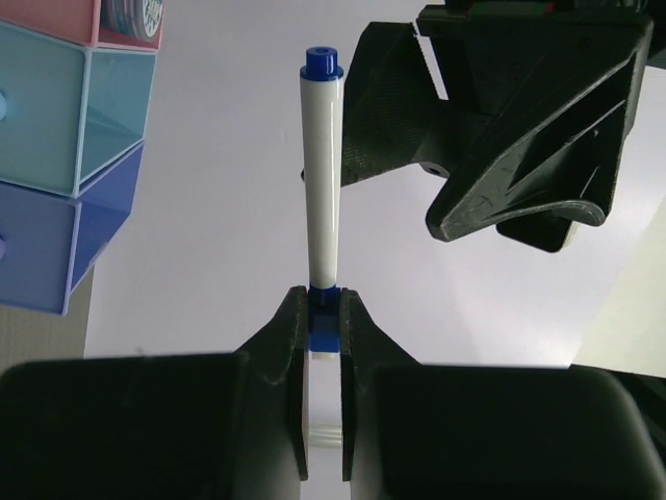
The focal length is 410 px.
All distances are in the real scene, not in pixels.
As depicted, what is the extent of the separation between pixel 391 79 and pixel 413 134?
1.23 inches

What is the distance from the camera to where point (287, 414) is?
0.063 metres

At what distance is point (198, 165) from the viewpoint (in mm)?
562

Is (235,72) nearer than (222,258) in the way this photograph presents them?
Yes

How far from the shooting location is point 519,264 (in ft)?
2.264

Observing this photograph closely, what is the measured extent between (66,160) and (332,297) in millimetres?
165

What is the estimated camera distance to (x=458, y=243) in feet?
2.158

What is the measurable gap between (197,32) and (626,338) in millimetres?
910

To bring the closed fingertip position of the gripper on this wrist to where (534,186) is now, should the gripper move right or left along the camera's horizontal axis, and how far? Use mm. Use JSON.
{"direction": "right", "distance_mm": 77}

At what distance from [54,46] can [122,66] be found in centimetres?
16.2

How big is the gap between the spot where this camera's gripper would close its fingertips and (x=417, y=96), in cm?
10.0

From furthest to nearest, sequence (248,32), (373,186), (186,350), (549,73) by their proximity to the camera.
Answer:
(186,350), (373,186), (248,32), (549,73)

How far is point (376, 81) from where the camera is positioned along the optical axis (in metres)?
0.160

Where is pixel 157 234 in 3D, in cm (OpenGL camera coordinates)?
(-25.7, 2.1, -58.8)

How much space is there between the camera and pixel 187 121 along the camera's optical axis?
0.538 meters

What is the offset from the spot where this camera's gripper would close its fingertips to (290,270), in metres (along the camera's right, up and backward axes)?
(-0.067, -0.015, -0.498)

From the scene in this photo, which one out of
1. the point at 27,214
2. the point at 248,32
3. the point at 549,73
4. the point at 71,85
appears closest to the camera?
the point at 549,73

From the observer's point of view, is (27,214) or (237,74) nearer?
(27,214)

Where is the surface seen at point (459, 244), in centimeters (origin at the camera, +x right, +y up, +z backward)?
(20.2, 0.9, -65.9)

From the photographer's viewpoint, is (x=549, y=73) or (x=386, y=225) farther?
(x=386, y=225)

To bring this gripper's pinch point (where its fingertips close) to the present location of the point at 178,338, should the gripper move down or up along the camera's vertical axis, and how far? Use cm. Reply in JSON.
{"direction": "down", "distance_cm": 12.5}

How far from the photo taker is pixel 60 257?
0.225m

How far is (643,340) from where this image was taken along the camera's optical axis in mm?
795

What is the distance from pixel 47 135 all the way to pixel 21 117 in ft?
0.042

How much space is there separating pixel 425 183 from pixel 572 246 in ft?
0.973

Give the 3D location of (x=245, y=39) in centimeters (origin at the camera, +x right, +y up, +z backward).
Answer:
(-11.4, 26.7, -51.4)

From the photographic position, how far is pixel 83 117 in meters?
0.199
